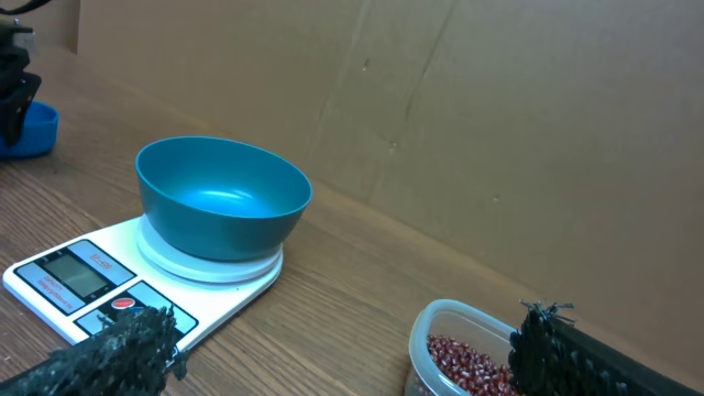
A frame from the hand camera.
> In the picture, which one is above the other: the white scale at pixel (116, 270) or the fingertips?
The white scale at pixel (116, 270).
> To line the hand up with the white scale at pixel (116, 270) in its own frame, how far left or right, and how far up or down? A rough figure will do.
Left by 20 cm and down by 11 cm.
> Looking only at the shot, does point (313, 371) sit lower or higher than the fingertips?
Lower.
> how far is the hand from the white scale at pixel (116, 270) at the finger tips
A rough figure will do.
29 cm.
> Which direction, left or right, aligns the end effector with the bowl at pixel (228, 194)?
Left.
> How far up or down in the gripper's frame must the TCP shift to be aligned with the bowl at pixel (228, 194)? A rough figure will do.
Down by 10 cm.
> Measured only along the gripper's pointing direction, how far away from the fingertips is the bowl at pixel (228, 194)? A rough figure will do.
31 cm.
